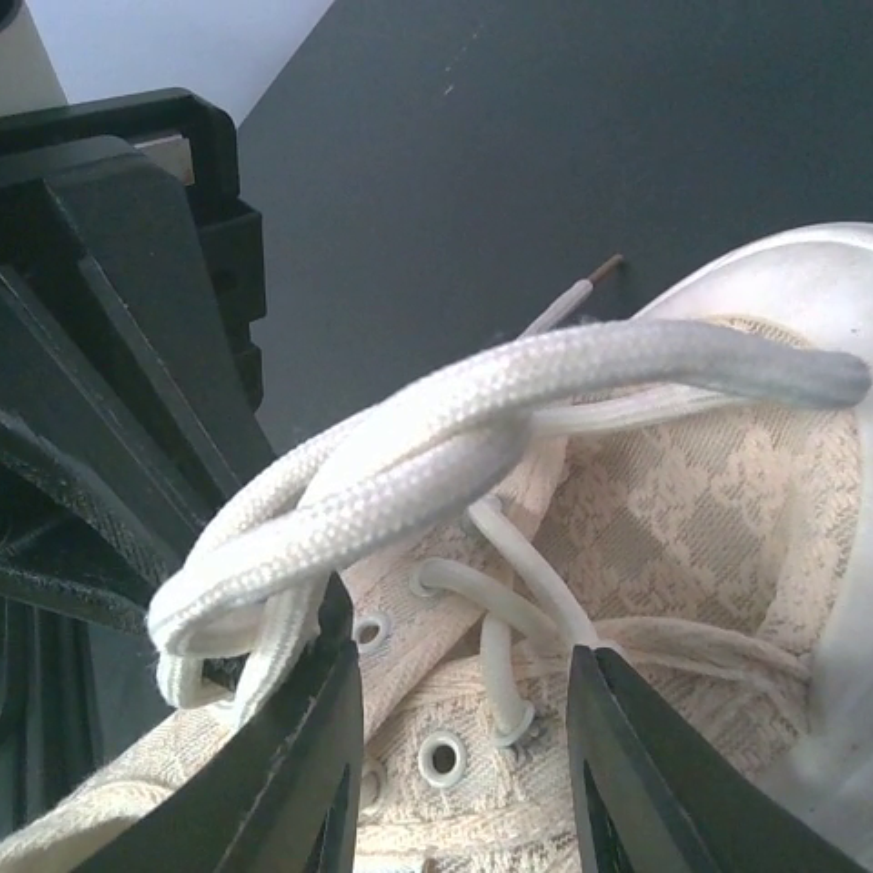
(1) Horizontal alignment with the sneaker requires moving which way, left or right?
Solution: right
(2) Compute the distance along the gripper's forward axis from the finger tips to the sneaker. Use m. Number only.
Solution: 0.010
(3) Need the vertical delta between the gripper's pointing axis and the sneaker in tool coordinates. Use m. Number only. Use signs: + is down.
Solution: -0.014
